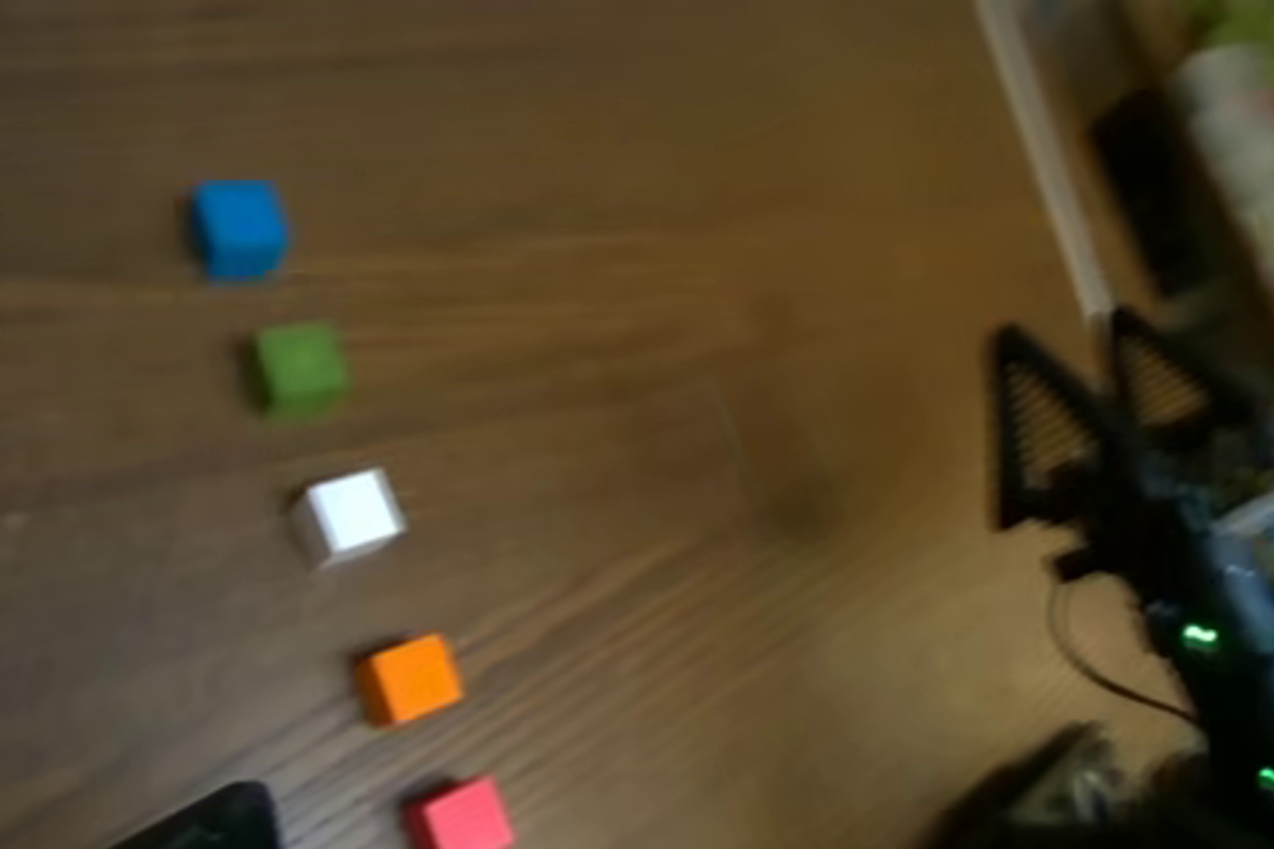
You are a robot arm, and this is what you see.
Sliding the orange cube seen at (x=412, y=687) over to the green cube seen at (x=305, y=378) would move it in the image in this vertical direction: up.
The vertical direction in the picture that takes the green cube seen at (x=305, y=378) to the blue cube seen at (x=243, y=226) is up.
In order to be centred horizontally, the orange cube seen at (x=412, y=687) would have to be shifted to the right.
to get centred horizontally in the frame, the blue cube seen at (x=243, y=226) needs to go right.
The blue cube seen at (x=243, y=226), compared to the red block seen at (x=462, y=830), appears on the left side in the image.
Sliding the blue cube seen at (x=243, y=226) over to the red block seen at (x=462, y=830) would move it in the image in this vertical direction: down.
